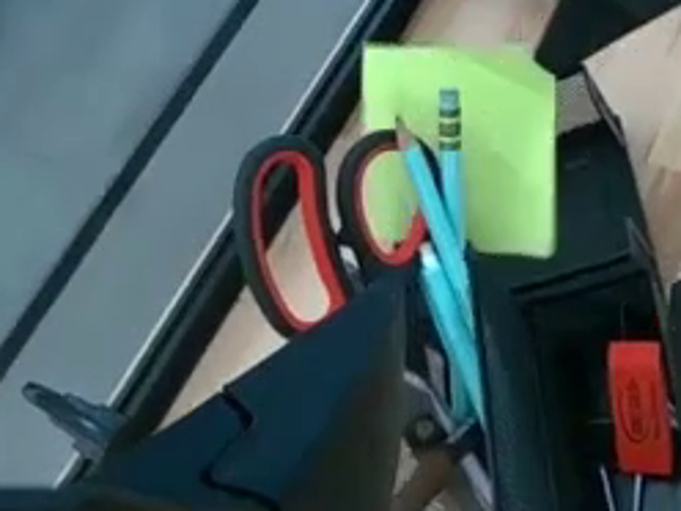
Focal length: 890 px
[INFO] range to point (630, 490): 34 cm
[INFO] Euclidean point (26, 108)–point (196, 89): 62 cm
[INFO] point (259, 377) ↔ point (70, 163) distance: 234 cm
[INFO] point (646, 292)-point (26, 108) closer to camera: point (646, 292)
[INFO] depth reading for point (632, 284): 36 cm
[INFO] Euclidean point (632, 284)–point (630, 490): 8 cm
